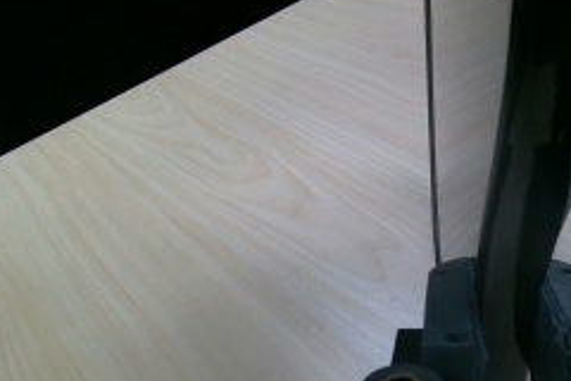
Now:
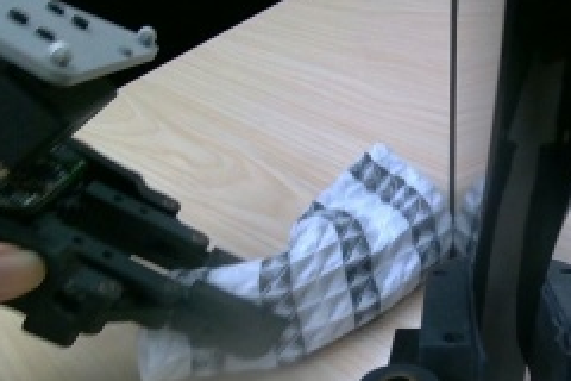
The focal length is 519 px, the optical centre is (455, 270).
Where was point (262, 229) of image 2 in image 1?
[280, 230]
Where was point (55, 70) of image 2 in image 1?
moved
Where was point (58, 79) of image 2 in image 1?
moved
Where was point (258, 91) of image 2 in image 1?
[283, 87]
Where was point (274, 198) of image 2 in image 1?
[294, 199]
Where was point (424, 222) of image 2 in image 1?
moved
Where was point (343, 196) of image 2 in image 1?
moved
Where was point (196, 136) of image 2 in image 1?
[220, 131]
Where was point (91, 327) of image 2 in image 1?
moved
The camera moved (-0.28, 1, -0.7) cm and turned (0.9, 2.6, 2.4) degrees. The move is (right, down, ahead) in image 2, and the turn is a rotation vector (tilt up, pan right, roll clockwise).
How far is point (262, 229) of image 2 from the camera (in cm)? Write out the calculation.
Match in image 1: (280, 230)
Lens distortion: small
Corrected for the turn = (280, 230) rotated by (-0.9, -2.6, -2.4) degrees = (252, 246)
Shift in y = 246 - 229 = 17 px
Pixels from centre = 246 - 270 = -24 px
Depth = (focal length * move down - pixels from centre * move ahead) / shift = (519 * 1 - (-24) * (-0.7)) / 17 = (519 - 16.8) / 17 = 502.2 / 17 = 29.5 cm
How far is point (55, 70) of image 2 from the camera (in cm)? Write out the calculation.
Match in image 1: it moved, so can't triangulate
Depth by eye ~ 14.8 cm
